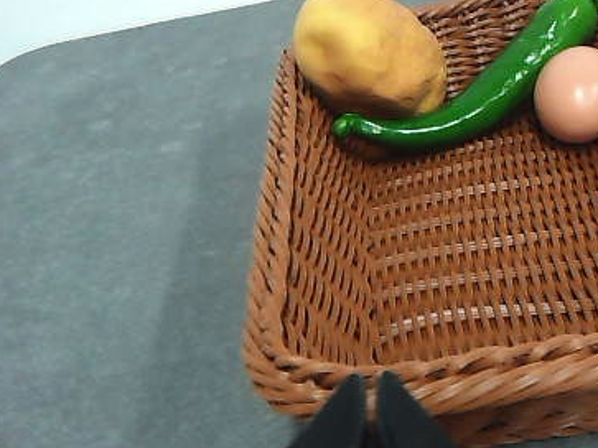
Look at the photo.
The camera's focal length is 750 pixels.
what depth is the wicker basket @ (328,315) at ~0.271 meters
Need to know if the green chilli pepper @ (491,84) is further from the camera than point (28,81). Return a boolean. false
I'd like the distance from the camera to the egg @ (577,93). ~0.344 meters
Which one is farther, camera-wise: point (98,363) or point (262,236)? point (98,363)
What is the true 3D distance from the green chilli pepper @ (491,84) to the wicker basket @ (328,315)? ~0.177 meters
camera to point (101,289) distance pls ~0.375 meters
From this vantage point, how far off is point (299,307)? ~0.248 meters
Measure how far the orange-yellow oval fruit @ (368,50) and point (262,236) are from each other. ~0.131 meters
